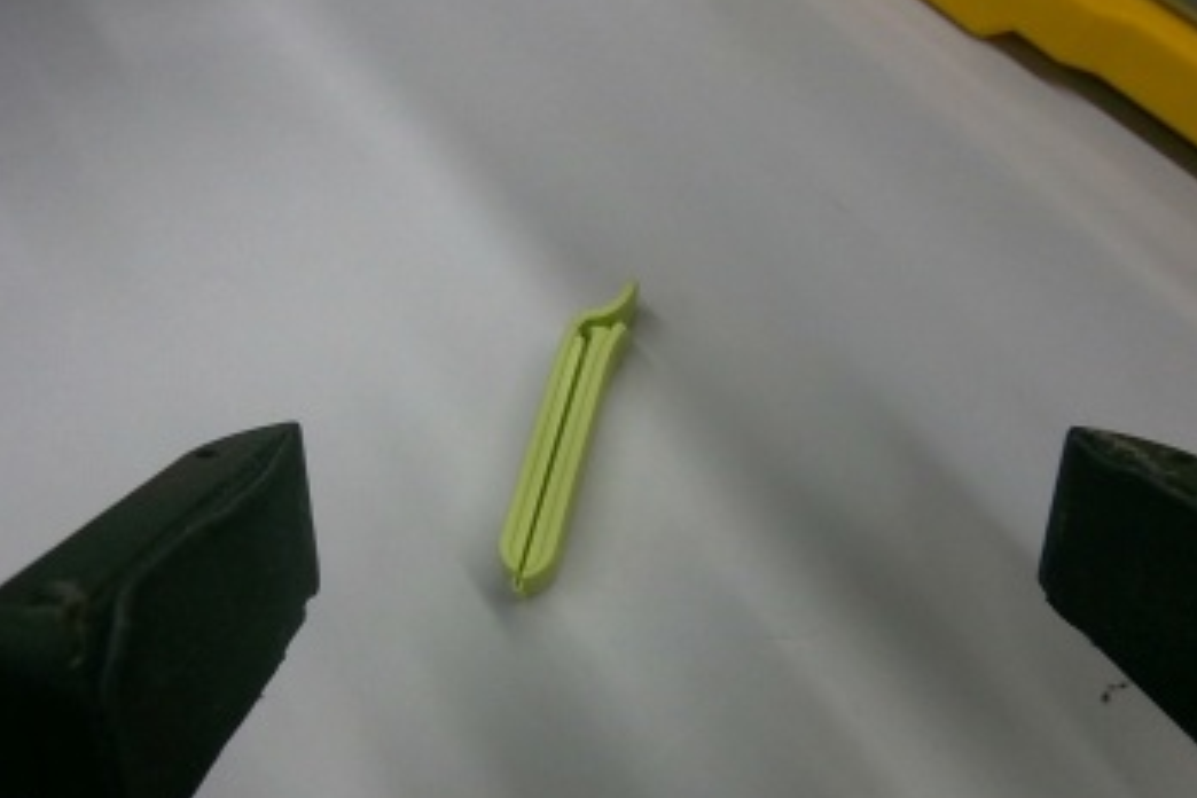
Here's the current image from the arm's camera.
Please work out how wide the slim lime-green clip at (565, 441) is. 1.1 centimeters
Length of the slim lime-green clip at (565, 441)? 5.9 centimeters
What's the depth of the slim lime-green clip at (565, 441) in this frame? 14.0 centimeters
